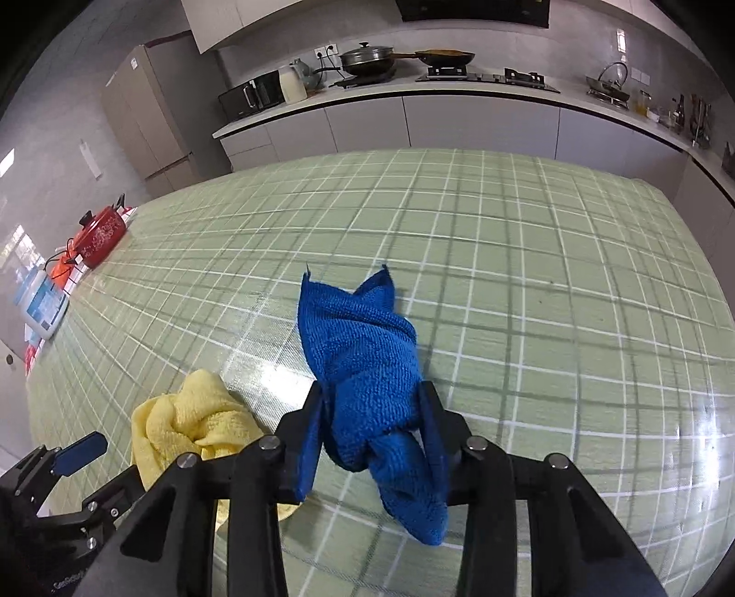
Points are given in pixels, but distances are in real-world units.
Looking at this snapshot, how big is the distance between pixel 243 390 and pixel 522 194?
0.957 feet

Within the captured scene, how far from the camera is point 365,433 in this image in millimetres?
98

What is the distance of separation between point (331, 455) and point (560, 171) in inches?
14.17

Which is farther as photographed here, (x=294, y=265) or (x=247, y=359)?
(x=294, y=265)

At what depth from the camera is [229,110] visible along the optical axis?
1414 mm

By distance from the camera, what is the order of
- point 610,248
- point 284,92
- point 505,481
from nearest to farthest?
1. point 505,481
2. point 610,248
3. point 284,92

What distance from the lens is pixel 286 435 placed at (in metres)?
0.085

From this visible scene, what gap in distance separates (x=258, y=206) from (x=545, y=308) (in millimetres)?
323

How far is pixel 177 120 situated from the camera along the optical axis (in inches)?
47.49

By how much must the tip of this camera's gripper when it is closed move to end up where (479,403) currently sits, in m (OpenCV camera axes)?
(0.055, 0.008, 0.004)

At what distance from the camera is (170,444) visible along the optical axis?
0.353 ft

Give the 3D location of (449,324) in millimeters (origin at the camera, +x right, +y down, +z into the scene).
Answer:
(47, 5, 165)

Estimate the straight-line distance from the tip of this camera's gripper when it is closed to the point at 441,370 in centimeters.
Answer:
4.3

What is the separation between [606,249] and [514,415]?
0.560 ft

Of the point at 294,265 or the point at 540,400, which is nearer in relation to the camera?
the point at 540,400

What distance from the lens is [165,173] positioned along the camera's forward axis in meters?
1.558

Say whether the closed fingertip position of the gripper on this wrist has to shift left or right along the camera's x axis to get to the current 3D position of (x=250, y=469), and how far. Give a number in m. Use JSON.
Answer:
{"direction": "left", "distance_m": 0.035}

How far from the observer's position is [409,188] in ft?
0.865

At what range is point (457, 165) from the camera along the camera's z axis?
0.279 metres

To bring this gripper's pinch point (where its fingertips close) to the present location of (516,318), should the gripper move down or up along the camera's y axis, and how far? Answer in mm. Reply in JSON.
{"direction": "up", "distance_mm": 35}

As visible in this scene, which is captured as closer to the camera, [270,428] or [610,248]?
[270,428]

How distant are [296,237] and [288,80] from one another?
155.2 centimetres

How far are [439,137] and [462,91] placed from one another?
0.930 feet

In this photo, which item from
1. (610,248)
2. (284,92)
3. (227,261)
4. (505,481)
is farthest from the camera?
(284,92)

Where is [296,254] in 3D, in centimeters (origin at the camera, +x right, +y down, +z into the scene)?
(-6.3, -5.4, 23.5)

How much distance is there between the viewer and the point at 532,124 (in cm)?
92.8

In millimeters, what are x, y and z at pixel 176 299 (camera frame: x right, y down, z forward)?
(-202, -18, 244)
